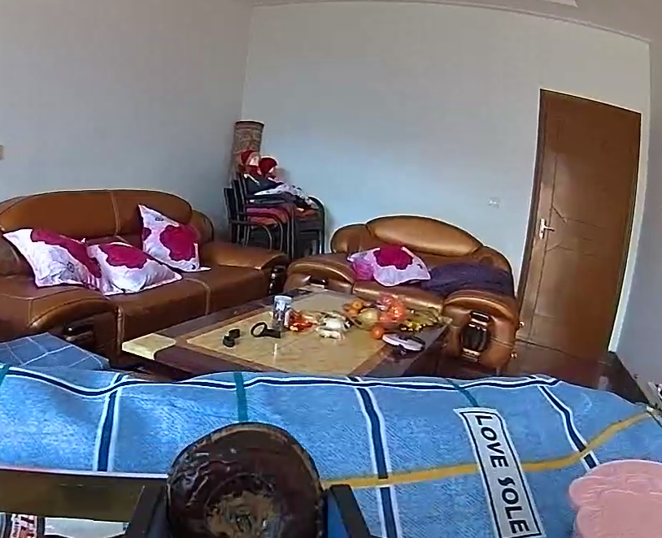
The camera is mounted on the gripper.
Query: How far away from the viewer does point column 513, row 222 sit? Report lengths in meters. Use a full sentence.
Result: The camera sees point column 513, row 222 at a depth of 3.93m.
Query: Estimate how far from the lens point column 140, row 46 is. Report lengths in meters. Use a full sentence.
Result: From where the picture was taken, point column 140, row 46 is about 3.16m away.
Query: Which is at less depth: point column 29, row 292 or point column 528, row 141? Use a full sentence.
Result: Between point column 528, row 141 and point column 29, row 292, the nearer to the camera turns out to be point column 29, row 292.
